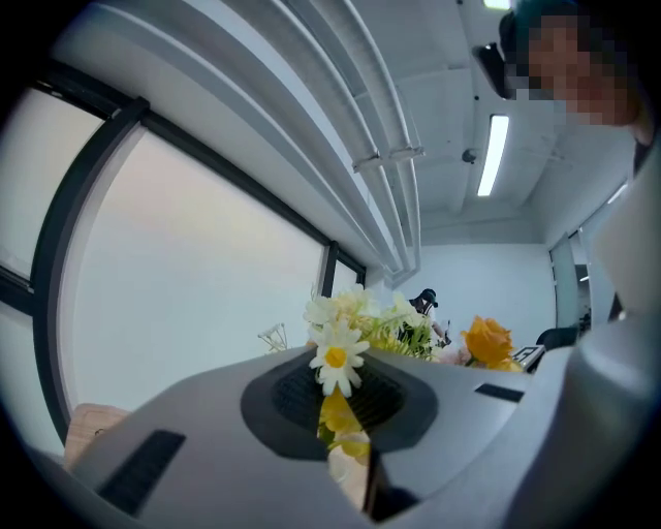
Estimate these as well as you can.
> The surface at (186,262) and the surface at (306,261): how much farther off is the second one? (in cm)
71
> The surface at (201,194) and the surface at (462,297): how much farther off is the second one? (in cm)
154
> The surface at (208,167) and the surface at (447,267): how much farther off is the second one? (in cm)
182
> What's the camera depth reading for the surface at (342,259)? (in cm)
164
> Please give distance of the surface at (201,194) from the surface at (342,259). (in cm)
132
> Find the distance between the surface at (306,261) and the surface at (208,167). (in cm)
93
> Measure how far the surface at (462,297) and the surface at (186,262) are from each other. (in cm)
334
